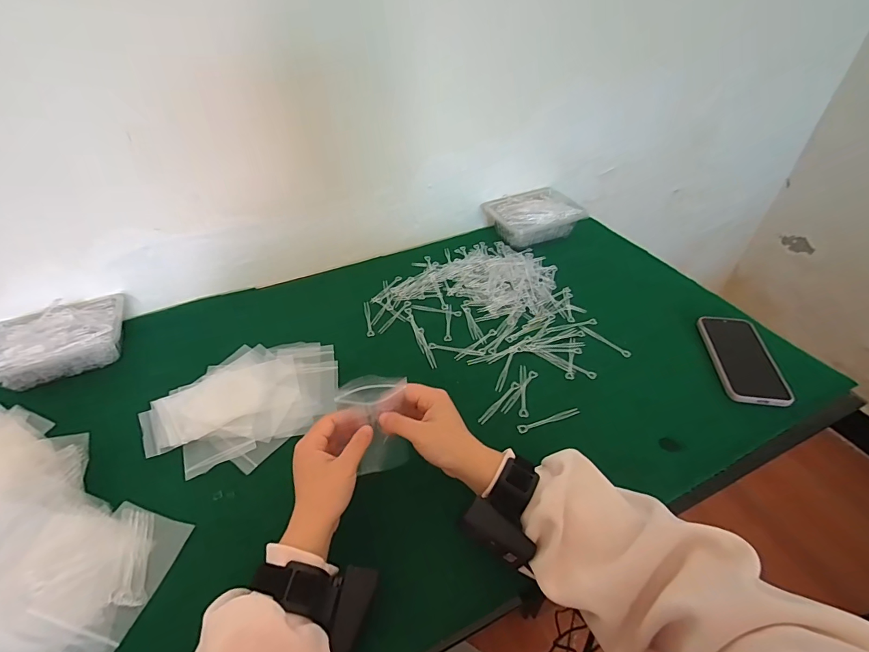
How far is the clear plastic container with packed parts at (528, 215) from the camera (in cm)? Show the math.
Edges: (497, 232), (582, 207)
True size ≈ 18.3 cm
Apparent size = √((582 − 497)² + (232 − 207)²) = 89 px
Focal length ≈ 420 px
Distance from the camera = focal length × true size / apparent size = 420 × 18.3 / 89 = 86.4 cm
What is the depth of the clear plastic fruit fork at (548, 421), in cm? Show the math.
Edges: (517, 430), (580, 411)
True size ≈ 8.4 cm
Apparent size = √((580 − 517)² + (430 − 411)²) = 66 px
Distance from the camera = focal length × true size / apparent size = 420 × 8.4 / 66 = 53.5 cm
